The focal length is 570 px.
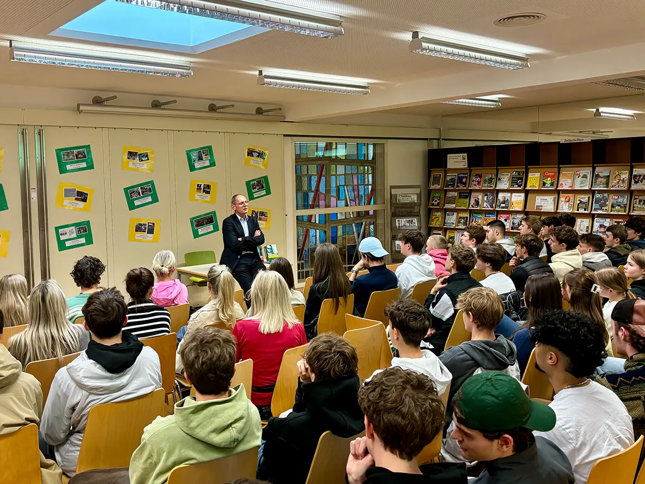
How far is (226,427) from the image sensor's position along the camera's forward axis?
200 centimetres

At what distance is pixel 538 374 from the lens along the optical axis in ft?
11.3

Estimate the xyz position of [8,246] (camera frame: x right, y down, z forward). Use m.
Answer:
(-3.75, 0.05, 6.64)

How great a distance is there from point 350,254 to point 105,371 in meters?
8.34

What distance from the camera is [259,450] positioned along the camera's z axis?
2614 mm

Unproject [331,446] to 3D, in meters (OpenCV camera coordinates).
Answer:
(0.04, 0.78, 2.19)

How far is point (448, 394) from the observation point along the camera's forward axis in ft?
9.44

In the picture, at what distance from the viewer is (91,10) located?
4.78 meters

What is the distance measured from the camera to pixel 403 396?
1.77 m

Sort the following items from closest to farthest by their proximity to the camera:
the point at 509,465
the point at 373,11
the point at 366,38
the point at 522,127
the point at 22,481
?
the point at 509,465, the point at 22,481, the point at 373,11, the point at 366,38, the point at 522,127

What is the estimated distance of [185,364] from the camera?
215 cm

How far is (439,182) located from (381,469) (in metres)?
10.2

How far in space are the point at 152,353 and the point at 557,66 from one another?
202 inches

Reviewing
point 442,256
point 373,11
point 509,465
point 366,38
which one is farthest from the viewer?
point 442,256

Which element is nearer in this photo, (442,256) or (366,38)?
(366,38)

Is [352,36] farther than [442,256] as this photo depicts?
No

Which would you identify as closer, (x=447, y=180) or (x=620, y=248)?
(x=620, y=248)

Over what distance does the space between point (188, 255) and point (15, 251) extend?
2275 millimetres

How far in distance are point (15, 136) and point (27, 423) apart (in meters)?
5.31

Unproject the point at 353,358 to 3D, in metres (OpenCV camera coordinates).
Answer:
(0.13, 0.48, 2.35)

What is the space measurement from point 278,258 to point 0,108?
4.07 m

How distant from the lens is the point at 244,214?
7.19m

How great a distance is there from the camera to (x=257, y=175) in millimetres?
8959
